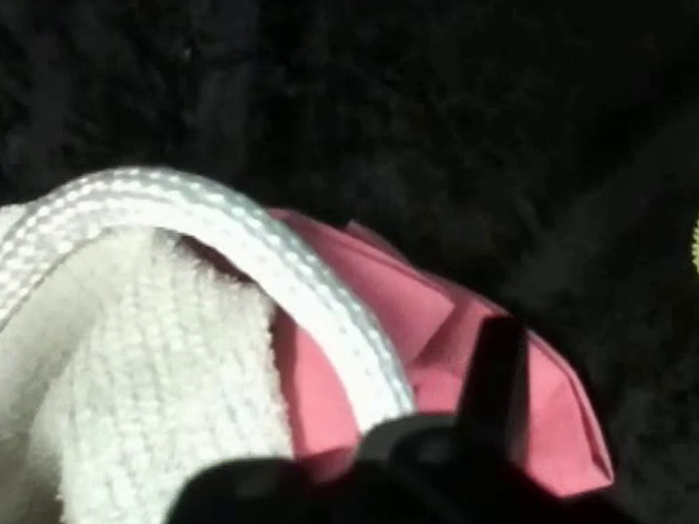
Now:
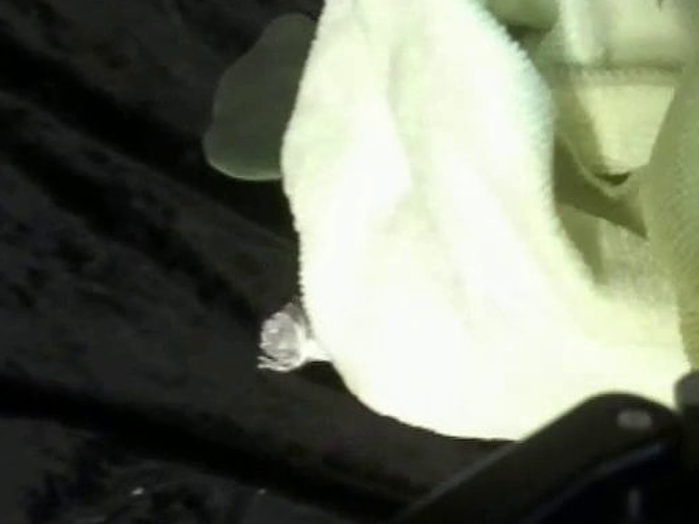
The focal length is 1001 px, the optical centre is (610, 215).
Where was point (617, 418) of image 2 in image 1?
on the gripper
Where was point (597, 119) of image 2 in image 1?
out of view
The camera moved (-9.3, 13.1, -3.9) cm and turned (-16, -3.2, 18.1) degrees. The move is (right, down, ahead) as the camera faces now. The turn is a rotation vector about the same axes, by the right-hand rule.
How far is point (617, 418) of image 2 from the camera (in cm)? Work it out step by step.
Match in image 1: it moves with the camera, so can't triangulate
Depth by eye ~ 12.0 cm
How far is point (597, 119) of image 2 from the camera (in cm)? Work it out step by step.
Match in image 1: out of view, so can't triangulate
Depth by eye ~ 21.1 cm
